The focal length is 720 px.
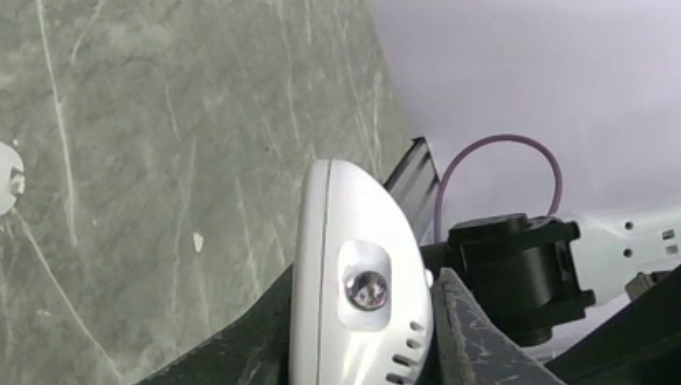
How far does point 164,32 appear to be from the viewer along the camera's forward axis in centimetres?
36.9

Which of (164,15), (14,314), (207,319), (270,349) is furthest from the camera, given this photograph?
(164,15)

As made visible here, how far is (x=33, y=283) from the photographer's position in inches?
10.17

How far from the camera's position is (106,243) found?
0.975 ft

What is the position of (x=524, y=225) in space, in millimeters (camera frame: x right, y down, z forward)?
(124, 22, 469)

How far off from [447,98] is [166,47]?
1.450 ft

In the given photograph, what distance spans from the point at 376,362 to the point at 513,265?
14.89 inches

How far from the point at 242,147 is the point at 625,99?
0.46 meters

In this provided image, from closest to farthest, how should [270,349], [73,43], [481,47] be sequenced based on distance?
1. [270,349]
2. [73,43]
3. [481,47]

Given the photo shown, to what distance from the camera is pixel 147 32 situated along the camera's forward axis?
1.173 feet

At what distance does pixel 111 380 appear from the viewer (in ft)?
0.92

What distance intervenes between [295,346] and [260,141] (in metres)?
0.35

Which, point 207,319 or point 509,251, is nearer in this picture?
point 207,319

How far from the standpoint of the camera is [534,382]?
8.6cm

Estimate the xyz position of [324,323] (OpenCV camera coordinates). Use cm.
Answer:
(-0.2, 1.7, 9.5)

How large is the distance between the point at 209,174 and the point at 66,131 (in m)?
0.10

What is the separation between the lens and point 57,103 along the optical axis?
0.29m

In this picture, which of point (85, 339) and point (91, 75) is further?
point (91, 75)

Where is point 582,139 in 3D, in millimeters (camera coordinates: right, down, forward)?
(257, -56, 734)

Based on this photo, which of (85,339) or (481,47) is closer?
(85,339)

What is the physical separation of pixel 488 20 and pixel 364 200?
25.86 inches

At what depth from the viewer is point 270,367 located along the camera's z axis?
0.304 ft

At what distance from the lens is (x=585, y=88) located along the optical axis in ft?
2.35
